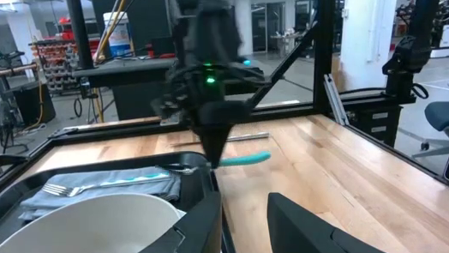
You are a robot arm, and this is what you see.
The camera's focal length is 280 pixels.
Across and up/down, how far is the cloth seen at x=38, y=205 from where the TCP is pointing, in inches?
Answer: 11.5 in to the left; 6.4 in down.
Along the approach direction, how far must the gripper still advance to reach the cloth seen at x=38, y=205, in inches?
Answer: 11.0 in.
